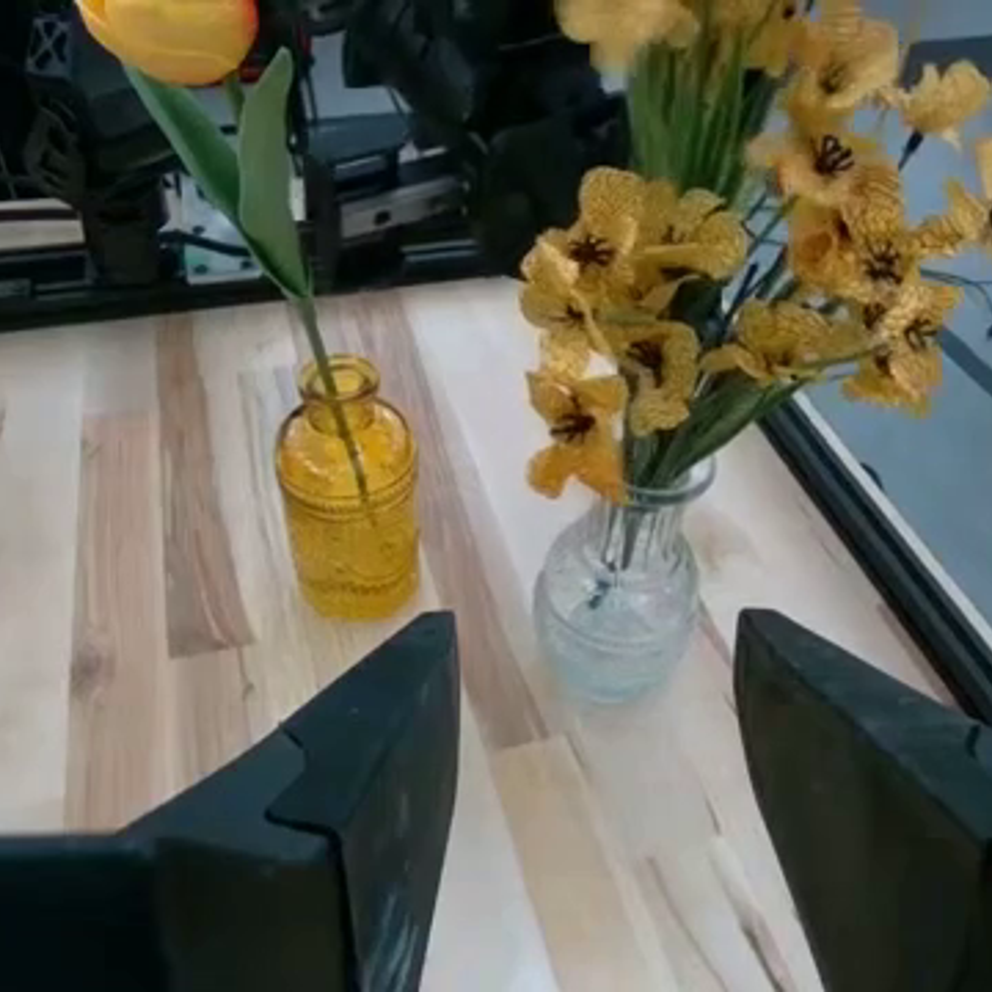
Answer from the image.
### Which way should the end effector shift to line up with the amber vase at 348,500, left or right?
Left

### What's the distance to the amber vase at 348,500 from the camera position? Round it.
0.39m

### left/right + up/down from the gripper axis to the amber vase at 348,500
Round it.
0.08m left; 0.08m down

